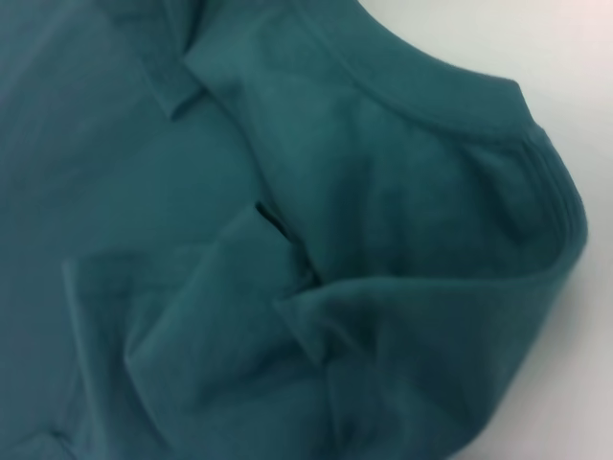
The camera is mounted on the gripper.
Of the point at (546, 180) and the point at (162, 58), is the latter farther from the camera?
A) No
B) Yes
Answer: B
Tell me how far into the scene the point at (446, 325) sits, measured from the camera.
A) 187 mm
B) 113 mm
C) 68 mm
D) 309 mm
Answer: A
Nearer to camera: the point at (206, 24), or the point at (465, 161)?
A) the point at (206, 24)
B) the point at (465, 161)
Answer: B
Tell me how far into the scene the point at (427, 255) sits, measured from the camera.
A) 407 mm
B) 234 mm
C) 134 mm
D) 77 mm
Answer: B
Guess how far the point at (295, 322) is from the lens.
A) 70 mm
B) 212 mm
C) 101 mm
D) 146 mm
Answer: B
